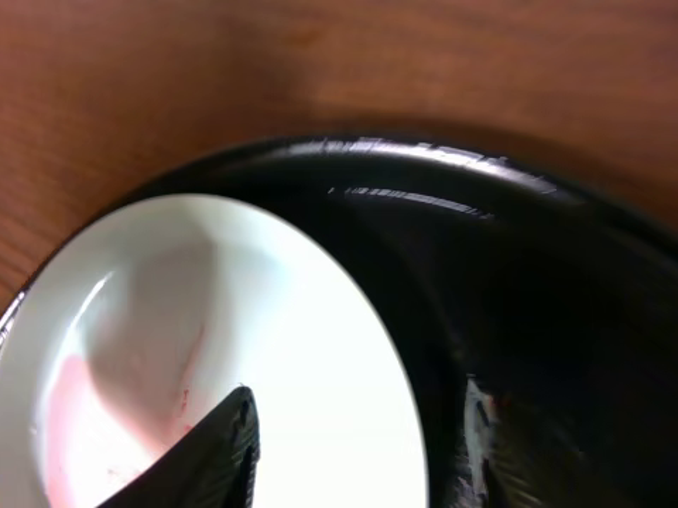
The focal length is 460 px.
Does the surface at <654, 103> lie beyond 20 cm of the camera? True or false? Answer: false
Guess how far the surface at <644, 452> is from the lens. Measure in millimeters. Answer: 124 mm, roughly.
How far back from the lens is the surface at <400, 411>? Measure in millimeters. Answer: Close to 137 mm.
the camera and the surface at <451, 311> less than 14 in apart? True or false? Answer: true
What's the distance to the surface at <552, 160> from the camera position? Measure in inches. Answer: Its depth is about 5.9 in.
